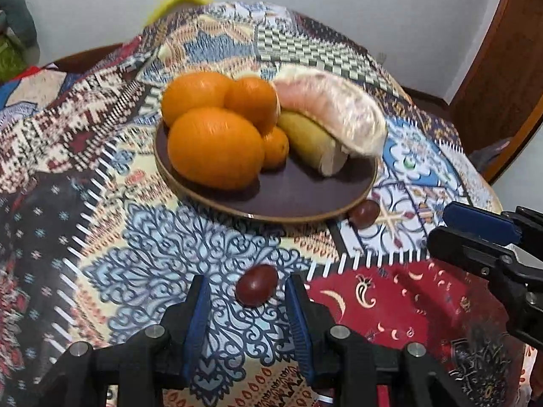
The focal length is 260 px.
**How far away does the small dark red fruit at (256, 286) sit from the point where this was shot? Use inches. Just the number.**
5.3

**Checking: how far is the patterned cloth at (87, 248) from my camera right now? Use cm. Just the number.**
14.2

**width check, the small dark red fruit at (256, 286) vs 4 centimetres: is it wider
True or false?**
false

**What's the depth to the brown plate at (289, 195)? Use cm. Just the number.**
18.9

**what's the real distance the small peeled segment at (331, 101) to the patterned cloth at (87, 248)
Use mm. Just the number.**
206

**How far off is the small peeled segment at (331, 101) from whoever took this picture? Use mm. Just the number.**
184

